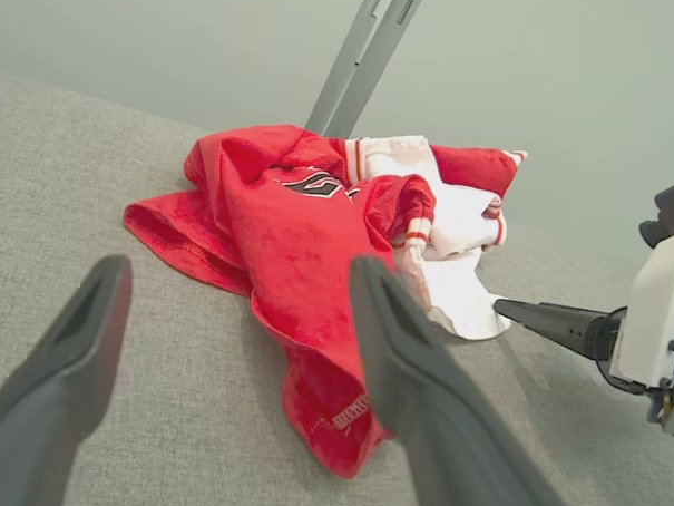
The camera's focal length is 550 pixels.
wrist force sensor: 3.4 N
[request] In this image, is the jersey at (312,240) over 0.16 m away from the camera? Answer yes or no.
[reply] yes
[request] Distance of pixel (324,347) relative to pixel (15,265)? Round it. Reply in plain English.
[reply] The actual distance between pixel (15,265) and pixel (324,347) is close to 0.15 m.
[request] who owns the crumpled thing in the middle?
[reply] i can't tell who owns it from a photo.
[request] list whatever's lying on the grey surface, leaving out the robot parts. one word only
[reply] clothing
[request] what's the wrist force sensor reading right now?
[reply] 3.4 N
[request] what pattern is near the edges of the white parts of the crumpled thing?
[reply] red and white stripes
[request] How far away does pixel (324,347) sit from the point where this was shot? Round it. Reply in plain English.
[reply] The distance between the lens and pixel (324,347) is 0.25 m.
